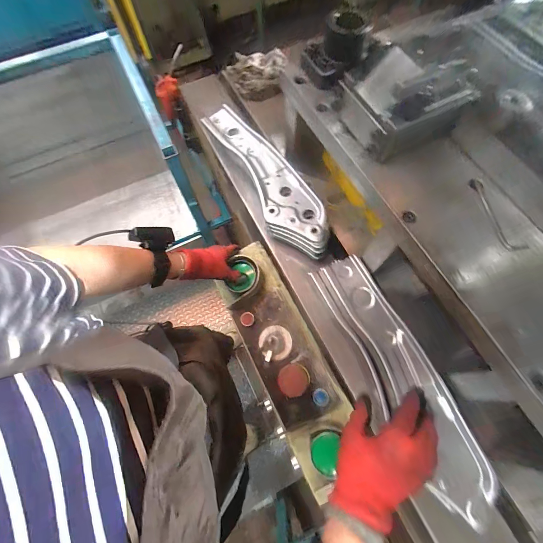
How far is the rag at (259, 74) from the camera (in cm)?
82.0
